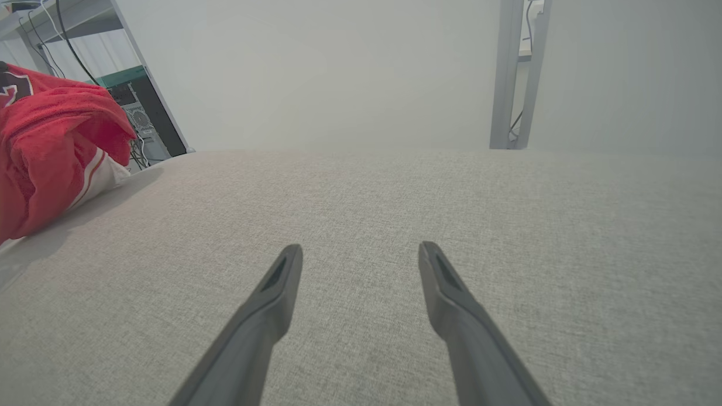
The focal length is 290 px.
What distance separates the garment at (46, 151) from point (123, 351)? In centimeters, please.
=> 27.6 centimeters
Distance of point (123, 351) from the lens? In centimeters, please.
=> 16.1 centimeters
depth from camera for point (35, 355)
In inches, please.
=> 6.8 inches
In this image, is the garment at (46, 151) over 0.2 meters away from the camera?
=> yes
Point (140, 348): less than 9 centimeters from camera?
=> no
